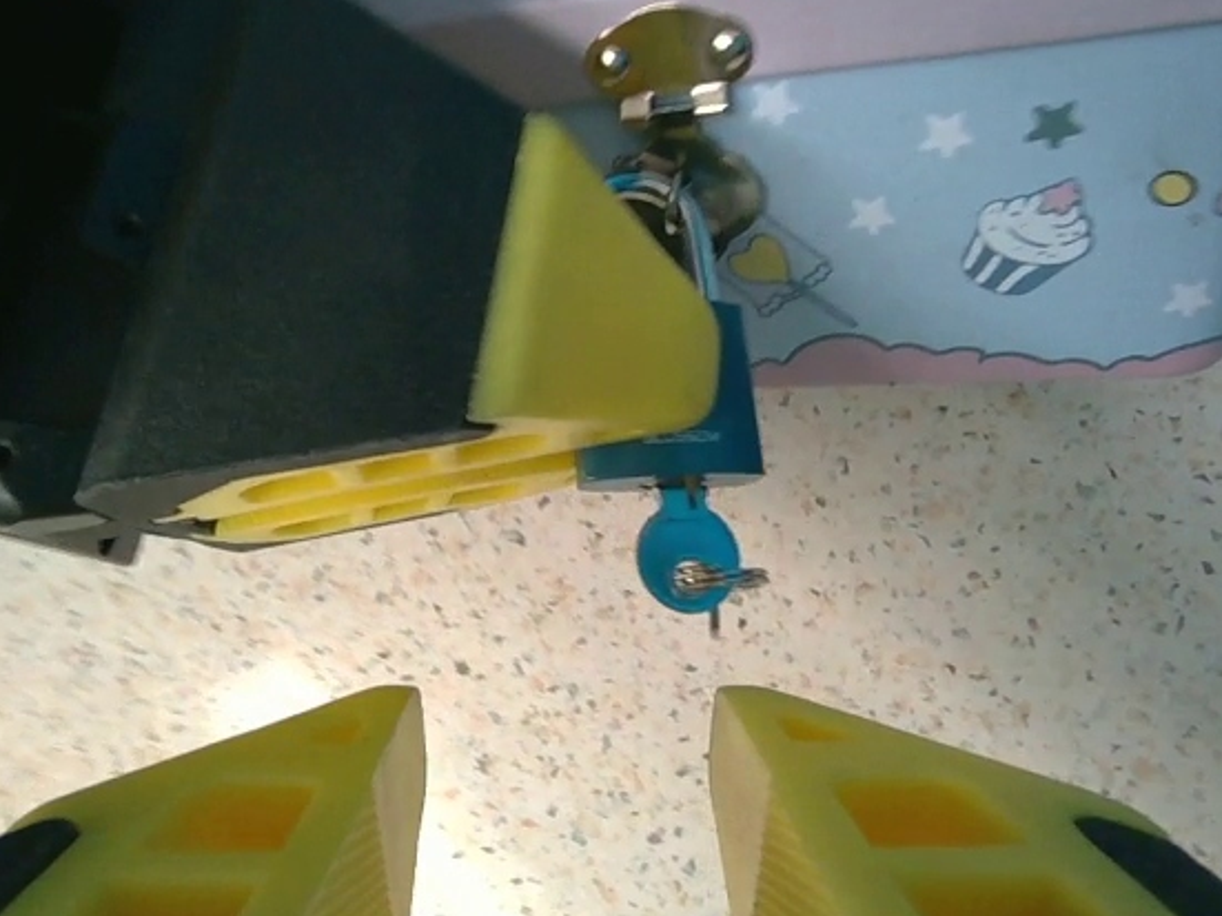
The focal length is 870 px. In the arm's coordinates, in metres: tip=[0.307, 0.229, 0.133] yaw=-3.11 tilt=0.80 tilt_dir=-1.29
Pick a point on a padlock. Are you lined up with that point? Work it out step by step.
Padlock: pixel (717, 406)
Where the gripper would land if lowered vertically: (692, 701)
Error right in the picture ≈ 0.017 m
Error up in the picture ≈ 0.039 m
Picture right, in the arm's axes = (cos(yaw), sin(yaw)) = (cos(-3.11), sin(-3.11)) = (-1.000, -0.032)
Picture up, in the arm's axes = (-sin(yaw), cos(yaw)) = (0.032, -1.000)
Move = error right × picture right + error up × picture up = 0.017 × (-1.000, -0.032) + 0.039 × (0.032, -1.000) = (-0.016, -0.040) m
Goal = tip + move = (0.307, 0.229) + (-0.016, -0.040) = (0.291, 0.189) m
Length of the move = √((-0.016)² + (-0.040)²) = 0.043 m
Lined up (within 0.02 m)? 0.043 ≥ 0.02, so no
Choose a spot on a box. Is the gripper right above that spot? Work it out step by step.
Box: pixel (950, 131)
Where the gripper would land if lowered vertically: (692, 701)
Error right in the picture ≈ 0.053 m
Error up in the picture ≈ 0.080 m
Picture right, in the arm's axes = (cos(yaw), sin(yaw)) = (cos(-3.11), sin(-3.11)) = (-1.000, -0.032)
Picture up, in the arm's axes = (-sin(yaw), cos(yaw)) = (0.032, -1.000)
Move = error right × picture right + error up × picture up = 0.053 × (-1.000, -0.032) + 0.080 × (0.032, -1.000) = (-0.050, -0.082) m
Goal = tip + move = (0.307, 0.229) + (-0.050, -0.082) = (0.257, 0.147) m
Length of the move = √((-0.050)² + (-0.082)²) = 0.096 m
Lined up (within 0.02 m)? 0.096 ≥ 0.02, so no
